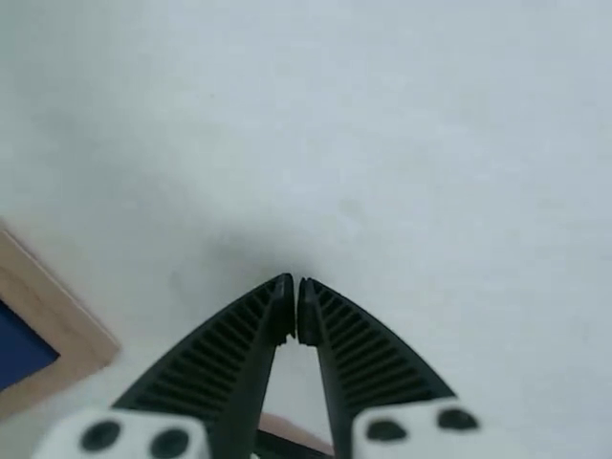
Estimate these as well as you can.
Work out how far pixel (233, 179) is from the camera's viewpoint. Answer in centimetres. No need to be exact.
Approx. 11 centimetres.
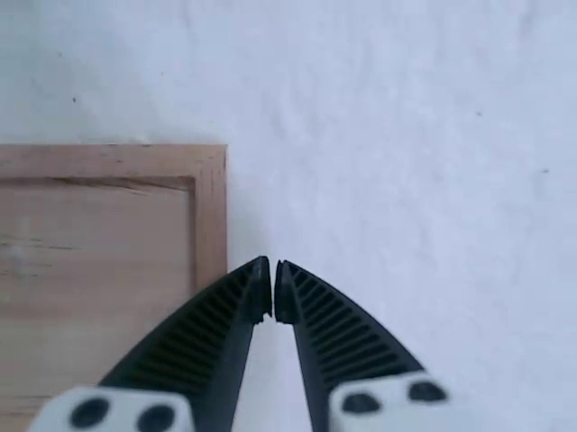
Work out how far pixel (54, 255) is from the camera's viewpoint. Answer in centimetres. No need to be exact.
Approx. 12 centimetres.
